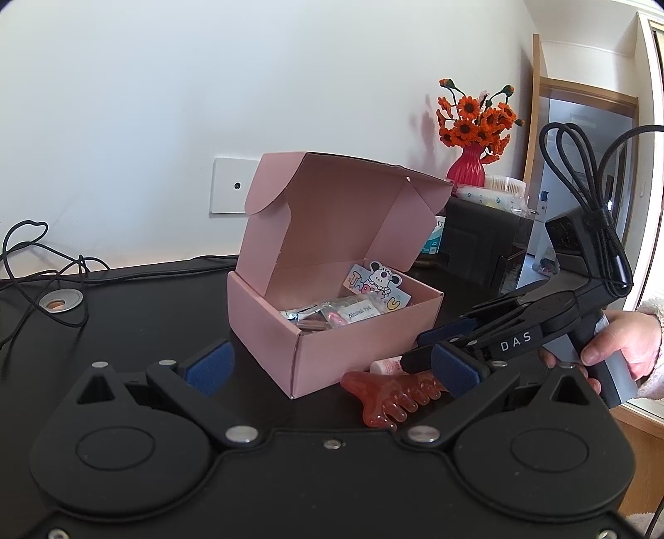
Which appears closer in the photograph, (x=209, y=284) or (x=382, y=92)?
(x=209, y=284)

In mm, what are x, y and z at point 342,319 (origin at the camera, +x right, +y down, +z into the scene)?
(9, 43, 274)

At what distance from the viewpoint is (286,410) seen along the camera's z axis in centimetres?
19.6

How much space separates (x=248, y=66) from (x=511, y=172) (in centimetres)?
145.7

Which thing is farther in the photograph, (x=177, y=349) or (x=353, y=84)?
(x=353, y=84)

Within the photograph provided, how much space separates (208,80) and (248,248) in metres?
0.329

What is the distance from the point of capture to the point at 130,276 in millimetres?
340

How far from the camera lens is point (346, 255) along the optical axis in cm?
35.1

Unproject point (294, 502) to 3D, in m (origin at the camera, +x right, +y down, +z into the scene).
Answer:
(-0.006, 0.039, 0.041)

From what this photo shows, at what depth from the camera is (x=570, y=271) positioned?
0.203 metres

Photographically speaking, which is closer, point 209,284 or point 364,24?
point 209,284

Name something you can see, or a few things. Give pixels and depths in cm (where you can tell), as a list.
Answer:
- open pink cardboard box (345, 357): 22.4 cm
- red band (379, 394)
- black case (477, 232): 58.5 cm
- black desk (145, 315): 27.4 cm

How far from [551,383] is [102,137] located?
489 millimetres

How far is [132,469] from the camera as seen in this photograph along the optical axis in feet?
0.135

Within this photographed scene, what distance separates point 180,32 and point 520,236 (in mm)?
753

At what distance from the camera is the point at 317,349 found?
0.202 m

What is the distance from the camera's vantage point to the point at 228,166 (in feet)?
1.481

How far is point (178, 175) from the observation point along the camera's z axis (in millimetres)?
404
